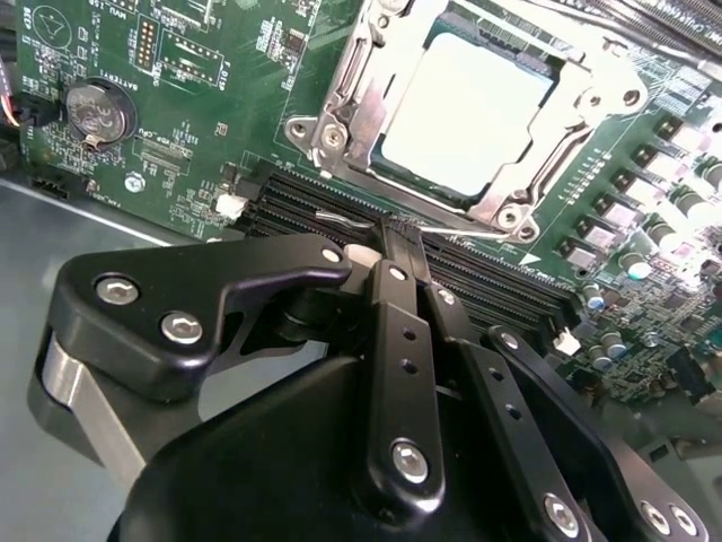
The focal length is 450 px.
Operator: the depth at the spot at (436, 440)? Use a full sentence.
Robot: From the viewpoint of this photo, the spot at (436, 440) is 6.9 centimeters away.
Operator: Can you see whether the spot at (538, 393) or the spot at (192, 88) is farther from the camera? Use a full sentence.
Robot: Measured from the camera, the farther of the spot at (538, 393) and the spot at (192, 88) is the spot at (192, 88).
Operator: does the spot at (474, 509) sit closer to the lens than the spot at (161, 42) does
Answer yes or no.
Robot: yes
